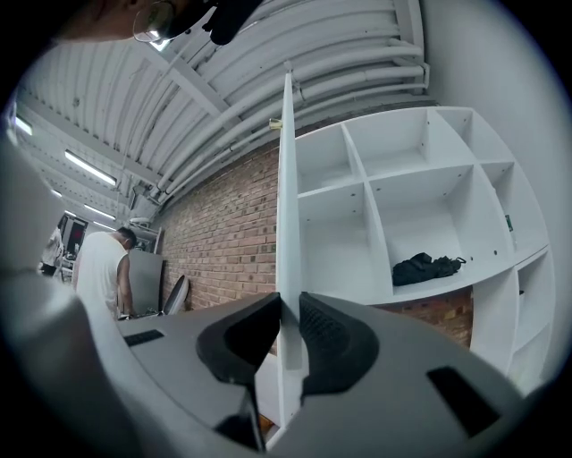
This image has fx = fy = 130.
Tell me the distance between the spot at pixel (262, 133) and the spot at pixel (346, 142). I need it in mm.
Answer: 905
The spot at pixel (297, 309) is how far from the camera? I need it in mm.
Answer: 103
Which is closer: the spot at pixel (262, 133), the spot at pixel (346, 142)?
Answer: spot at pixel (346, 142)
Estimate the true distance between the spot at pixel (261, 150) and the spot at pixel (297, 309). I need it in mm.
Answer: 1387
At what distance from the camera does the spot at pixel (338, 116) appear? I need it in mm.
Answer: 908
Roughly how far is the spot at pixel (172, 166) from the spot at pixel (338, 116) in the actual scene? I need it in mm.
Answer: 1887
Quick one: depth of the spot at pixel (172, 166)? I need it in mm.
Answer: 1269
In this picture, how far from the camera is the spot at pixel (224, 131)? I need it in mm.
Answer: 1260
